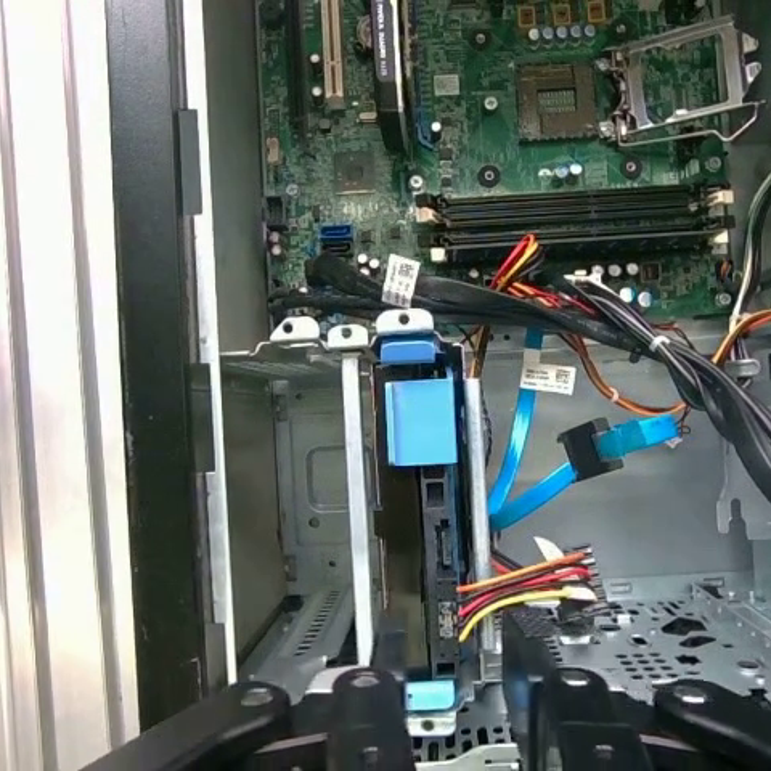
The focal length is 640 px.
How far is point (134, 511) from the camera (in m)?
0.18
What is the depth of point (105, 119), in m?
0.36
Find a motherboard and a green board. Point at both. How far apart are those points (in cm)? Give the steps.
Motherboard: at (440, 129), depth ~ 32.9 cm
Green board: at (473, 48), depth ~ 34.0 cm
Offset across the image ~ 5.1 cm
Depth offset = 34.0 - 32.9 = 1.1 cm
Distance = sqrt(offset across the image**2 + depth offset**2) = sqrt(5.1**2 + 1.1**2) = 5.2 cm
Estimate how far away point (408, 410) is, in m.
0.20
